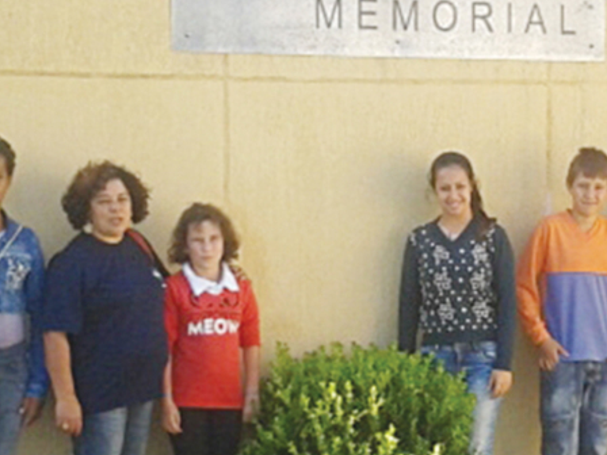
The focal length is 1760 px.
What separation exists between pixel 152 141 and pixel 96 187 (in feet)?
1.80

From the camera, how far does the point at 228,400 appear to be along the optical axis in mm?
7145

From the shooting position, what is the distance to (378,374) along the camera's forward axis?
712cm

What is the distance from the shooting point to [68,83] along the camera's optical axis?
725cm

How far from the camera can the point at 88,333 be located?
6.84m

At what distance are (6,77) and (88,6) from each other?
1.49 feet

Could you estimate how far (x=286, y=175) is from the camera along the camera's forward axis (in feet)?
24.9

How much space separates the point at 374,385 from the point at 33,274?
1.43 meters

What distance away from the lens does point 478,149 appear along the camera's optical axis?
26.0 ft

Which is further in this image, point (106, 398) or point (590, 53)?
point (590, 53)

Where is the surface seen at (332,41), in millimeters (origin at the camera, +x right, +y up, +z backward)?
(127, 809, -7628)

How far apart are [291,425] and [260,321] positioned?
677 mm

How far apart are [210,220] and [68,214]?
56 cm

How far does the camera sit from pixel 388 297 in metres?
7.78

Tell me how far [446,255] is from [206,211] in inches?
42.6

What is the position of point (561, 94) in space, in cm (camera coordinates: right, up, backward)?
(119, 62, -805)

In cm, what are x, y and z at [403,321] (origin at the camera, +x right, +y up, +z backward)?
(43, -41, -759)

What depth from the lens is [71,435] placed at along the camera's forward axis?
23.0 feet

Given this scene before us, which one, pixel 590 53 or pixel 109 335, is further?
pixel 590 53

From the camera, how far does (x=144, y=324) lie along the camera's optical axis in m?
6.86
